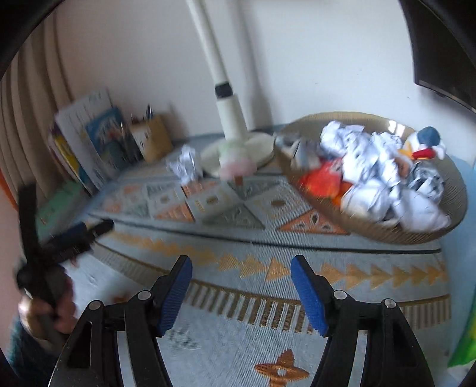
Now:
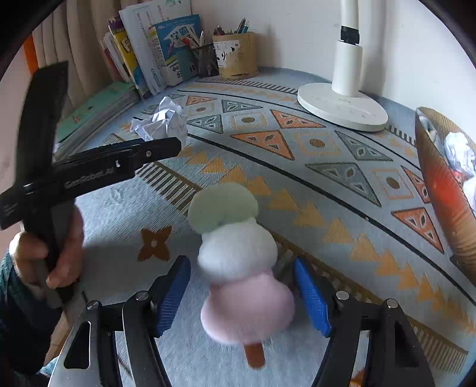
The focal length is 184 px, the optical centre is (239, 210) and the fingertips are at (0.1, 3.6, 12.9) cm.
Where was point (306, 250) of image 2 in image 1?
[208, 281]
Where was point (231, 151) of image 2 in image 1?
[155, 229]
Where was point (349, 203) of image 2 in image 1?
[235, 237]
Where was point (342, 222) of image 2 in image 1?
[231, 253]
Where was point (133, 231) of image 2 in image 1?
[108, 300]
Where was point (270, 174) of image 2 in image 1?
[180, 237]
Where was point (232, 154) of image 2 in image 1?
[156, 231]
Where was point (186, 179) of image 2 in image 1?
[132, 257]
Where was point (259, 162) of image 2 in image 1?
[173, 232]
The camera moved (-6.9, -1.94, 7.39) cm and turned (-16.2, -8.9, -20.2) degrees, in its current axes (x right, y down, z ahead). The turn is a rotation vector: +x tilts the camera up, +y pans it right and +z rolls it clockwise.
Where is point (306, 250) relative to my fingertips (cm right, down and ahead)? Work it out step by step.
In image 1: (208, 281)
Lens distortion: too large to triangulate
Depth: about 12.8 cm
Right of the camera: about 5.0 cm
Down from the camera: about 3.0 cm
Offset = (right, down, depth) - fingertips = (5.0, 3.0, 12.8) - (0.1, 3.6, 12.9) = (4.9, -0.6, -0.1) cm
Is that point where the fingertips would close? maybe
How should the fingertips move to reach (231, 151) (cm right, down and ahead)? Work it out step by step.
In image 1: (155, 229)
Lens distortion: too large to triangulate
Depth: about 19.9 cm
Right of the camera = (x - centre x) * depth / focal length = (231 - 239) * 19.9 / 184 = -0.9 cm
Down from the camera = (y - centre y) * depth / focal length = (151 - 210) * 19.9 / 184 = -6.4 cm
Offset = (right, down, depth) - fingertips = (-0.9, -6.4, 19.9) - (0.1, 3.6, 12.9) = (-1.0, -10.0, 7.0) cm
Is that point where the fingertips would close? no
